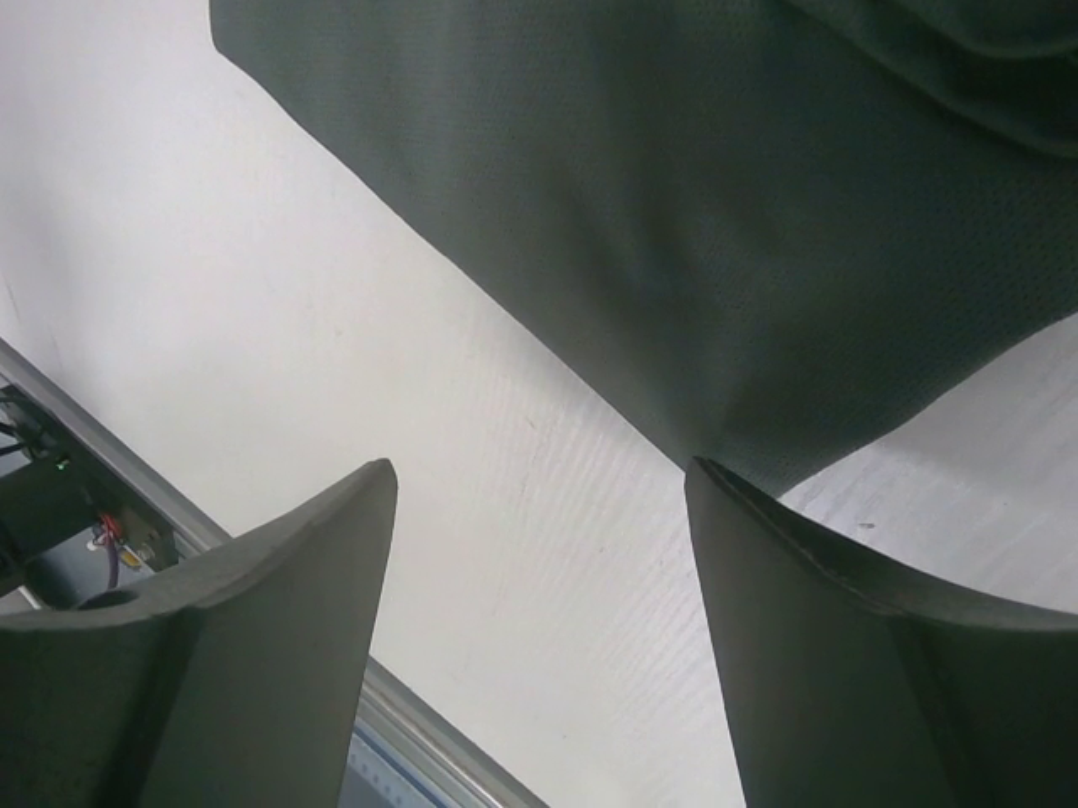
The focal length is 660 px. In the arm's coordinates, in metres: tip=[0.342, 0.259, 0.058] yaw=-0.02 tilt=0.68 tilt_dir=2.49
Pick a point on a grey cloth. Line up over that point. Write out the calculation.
Grey cloth: pixel (772, 217)
Spot straight below the gripper: (623, 411)
Offset right in the image ≈ 0.035 m
Offset up in the image ≈ 0.059 m
Image right, in the arm's axes = (cos(yaw), sin(yaw)) = (cos(-0.02), sin(-0.02)) = (1.000, -0.020)
Image up, in the arm's axes = (-sin(yaw), cos(yaw)) = (0.020, 1.000)
Move = offset right * image right + offset up * image up = 0.035 * (1.000, -0.020) + 0.059 * (0.020, 1.000) = (0.036, 0.058) m
Goal = tip + move = (0.342, 0.259) + (0.036, 0.058) = (0.378, 0.317) m
Distance to move = sqrt(0.036^2 + 0.058^2) = 0.068 m
Lined up before moving (within 0.02 m)? 0.068 >= 0.02, so no
